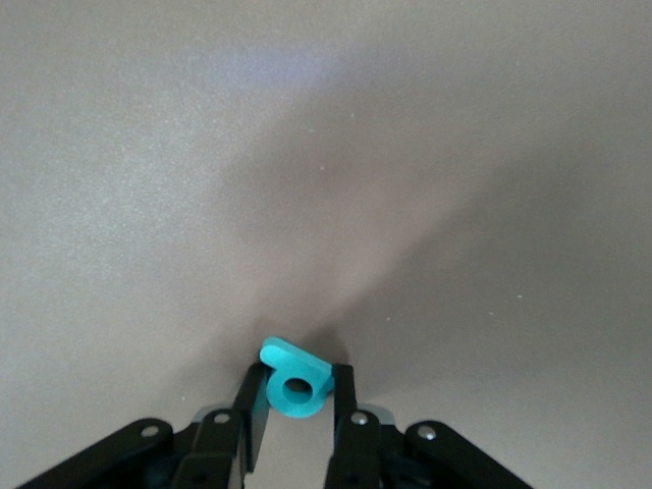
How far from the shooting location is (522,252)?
0.150 metres

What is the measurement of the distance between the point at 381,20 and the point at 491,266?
96 millimetres

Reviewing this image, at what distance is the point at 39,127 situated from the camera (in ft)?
0.441

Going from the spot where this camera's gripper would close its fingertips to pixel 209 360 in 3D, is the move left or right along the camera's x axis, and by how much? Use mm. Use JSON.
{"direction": "left", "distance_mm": 36}

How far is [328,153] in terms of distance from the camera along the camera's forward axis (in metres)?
0.140

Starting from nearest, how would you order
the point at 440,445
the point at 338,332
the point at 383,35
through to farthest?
the point at 440,445 < the point at 383,35 < the point at 338,332

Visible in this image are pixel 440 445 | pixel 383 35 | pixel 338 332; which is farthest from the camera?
pixel 338 332

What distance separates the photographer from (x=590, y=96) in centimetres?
13.9

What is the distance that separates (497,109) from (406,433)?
0.365 feet

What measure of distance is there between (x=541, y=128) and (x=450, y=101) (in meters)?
0.035

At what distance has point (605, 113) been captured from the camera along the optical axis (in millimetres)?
140

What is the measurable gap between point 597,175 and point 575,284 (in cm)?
4.2

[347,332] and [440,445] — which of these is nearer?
[440,445]

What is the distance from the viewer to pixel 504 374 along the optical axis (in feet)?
0.526

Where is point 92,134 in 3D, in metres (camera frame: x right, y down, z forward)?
(-0.082, -0.039, 0.136)

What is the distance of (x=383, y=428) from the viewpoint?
120 millimetres

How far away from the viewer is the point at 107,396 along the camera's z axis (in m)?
0.156

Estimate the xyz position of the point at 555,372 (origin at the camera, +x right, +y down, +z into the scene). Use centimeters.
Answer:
(9.4, 5.2, 16.1)

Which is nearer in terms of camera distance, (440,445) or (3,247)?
(440,445)

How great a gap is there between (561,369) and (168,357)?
159mm

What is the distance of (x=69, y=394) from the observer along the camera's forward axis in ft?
0.510

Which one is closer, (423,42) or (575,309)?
(423,42)

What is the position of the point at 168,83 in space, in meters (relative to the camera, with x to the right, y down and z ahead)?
(-0.054, -0.055, 0.133)

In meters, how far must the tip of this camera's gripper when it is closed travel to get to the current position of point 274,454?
0.030

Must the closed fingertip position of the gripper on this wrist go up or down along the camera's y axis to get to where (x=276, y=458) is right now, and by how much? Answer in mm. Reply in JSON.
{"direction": "down", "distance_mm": 30}

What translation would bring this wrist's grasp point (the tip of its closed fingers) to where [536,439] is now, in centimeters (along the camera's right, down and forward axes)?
(10.0, 2.3, 0.4)
